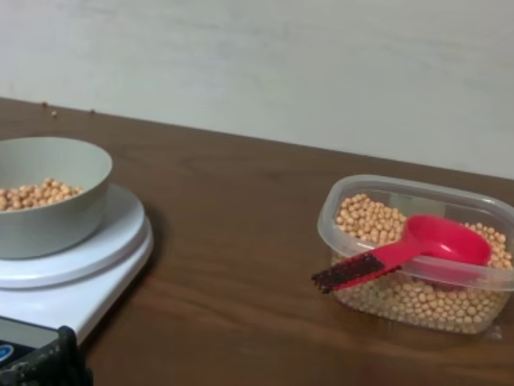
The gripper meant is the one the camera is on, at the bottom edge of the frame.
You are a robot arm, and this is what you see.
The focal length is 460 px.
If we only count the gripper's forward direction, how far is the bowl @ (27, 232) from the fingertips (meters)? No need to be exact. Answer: approximately 0.19 meters
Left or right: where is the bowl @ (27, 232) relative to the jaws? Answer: left
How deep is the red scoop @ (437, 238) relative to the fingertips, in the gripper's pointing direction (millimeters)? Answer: approximately 234 millimeters
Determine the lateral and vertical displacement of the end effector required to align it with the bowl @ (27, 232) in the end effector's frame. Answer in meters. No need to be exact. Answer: 0.18 meters left and 0.06 meters down
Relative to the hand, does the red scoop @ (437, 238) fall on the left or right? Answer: right
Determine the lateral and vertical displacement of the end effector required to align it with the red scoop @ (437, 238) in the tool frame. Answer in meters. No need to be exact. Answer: 0.10 meters right and 0.09 meters down
